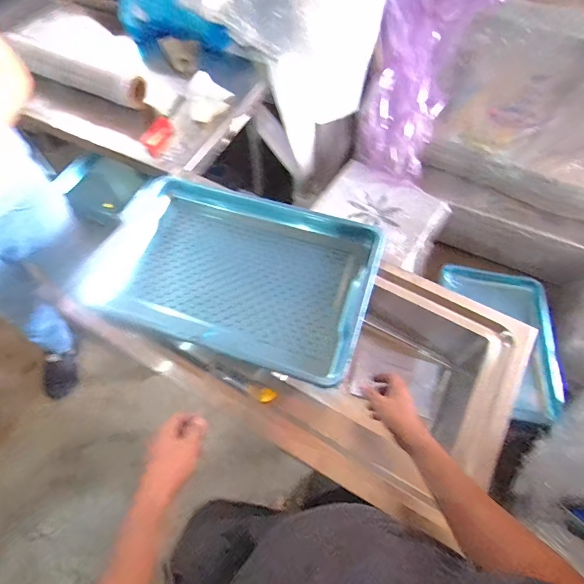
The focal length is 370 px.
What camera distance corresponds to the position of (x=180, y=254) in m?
0.908

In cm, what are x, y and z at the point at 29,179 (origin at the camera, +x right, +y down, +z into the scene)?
(-64.9, -27.8, 91.7)

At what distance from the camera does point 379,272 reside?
872mm

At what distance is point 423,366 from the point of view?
0.989m

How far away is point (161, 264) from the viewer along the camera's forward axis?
34.99 inches

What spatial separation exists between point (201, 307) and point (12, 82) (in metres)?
0.618

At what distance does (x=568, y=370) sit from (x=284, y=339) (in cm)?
119.4

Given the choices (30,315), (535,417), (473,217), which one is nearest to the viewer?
(535,417)

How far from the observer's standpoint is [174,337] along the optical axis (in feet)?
2.581

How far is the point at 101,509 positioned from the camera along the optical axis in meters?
1.327

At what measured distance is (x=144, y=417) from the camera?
58.44 inches

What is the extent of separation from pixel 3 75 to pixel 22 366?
1110 mm

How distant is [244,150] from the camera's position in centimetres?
162.7

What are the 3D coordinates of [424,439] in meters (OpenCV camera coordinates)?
(0.203, 0.225, 0.568)

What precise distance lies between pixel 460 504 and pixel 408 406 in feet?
0.489

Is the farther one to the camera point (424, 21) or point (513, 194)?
point (513, 194)

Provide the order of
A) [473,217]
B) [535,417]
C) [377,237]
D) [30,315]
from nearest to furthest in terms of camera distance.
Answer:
[377,237] < [535,417] < [30,315] < [473,217]

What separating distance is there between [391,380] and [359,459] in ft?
0.557

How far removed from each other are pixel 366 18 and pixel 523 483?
132.5 centimetres

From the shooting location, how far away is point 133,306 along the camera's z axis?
81.4cm

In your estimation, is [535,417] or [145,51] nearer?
[535,417]

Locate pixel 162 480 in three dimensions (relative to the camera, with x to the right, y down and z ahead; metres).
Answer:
(-0.164, 0.238, 0.470)
